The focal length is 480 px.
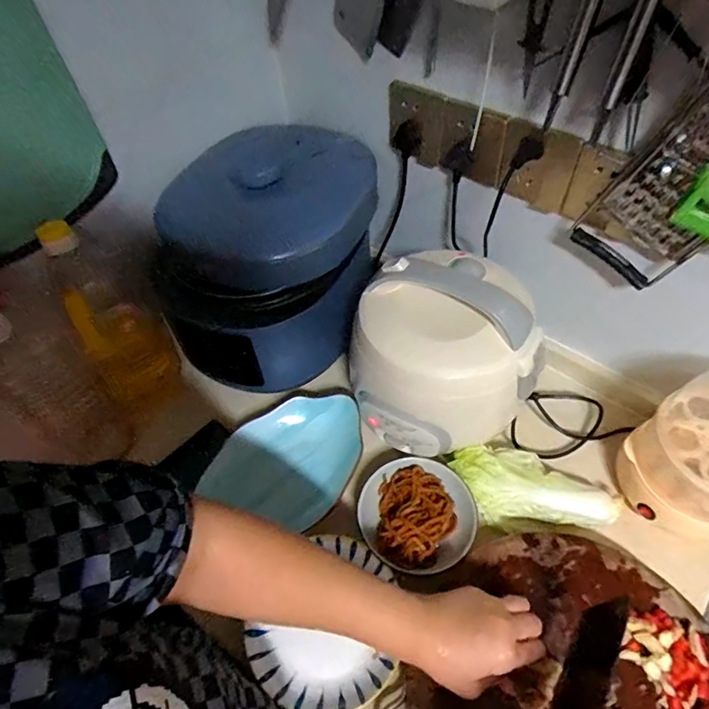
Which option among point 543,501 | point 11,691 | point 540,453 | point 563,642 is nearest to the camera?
point 11,691

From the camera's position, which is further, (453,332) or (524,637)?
(453,332)

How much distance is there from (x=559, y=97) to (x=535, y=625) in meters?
0.502

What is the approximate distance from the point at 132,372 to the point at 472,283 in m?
0.474

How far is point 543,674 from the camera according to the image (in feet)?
1.475

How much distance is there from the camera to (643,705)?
0.453 metres

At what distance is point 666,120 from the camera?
0.436 meters

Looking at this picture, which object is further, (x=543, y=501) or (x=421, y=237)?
(x=421, y=237)

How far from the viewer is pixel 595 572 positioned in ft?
1.723

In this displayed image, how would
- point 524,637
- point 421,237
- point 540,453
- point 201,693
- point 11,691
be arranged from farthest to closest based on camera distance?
point 421,237, point 540,453, point 524,637, point 201,693, point 11,691

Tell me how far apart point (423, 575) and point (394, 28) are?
0.641 metres

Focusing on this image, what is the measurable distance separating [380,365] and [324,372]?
0.184 meters

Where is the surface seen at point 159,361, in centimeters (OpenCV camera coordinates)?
(-28.1, 1.0, 69.5)

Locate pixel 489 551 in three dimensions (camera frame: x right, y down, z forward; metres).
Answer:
(0.152, 0.223, 0.544)

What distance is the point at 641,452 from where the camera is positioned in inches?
23.03

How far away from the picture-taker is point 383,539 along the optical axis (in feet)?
1.825

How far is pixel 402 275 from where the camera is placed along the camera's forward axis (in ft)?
1.840

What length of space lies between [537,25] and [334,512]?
0.550m

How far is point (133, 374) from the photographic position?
680 mm

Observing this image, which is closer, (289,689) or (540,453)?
(289,689)

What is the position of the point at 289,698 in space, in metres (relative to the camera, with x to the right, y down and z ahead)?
(-0.066, 0.350, 0.490)

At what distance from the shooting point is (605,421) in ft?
2.242

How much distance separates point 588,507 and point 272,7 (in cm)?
75.2
